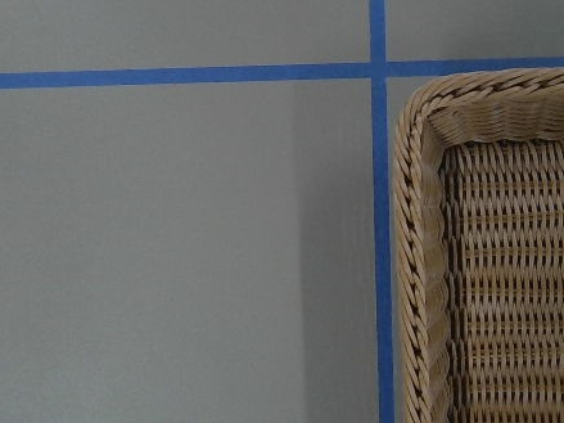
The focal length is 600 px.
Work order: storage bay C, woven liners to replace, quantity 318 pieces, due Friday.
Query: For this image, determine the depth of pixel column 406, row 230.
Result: 32.6 cm
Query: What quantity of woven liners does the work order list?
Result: 318 pieces
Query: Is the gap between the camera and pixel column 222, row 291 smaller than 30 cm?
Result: No
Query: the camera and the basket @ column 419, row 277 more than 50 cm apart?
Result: No
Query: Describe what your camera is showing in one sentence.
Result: A tan woven wicker basket sits at the right edge of a plain grey surface marked with crossing blue lines.
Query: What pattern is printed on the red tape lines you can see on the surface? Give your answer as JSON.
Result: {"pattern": null, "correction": "The tape lines are blue, not red, and look plain."}
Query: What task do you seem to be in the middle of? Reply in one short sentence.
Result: No task is clearly under way, though I may be about to put something in or take something out of the container in view.
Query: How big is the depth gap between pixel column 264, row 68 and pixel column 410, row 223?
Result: 6.1 cm
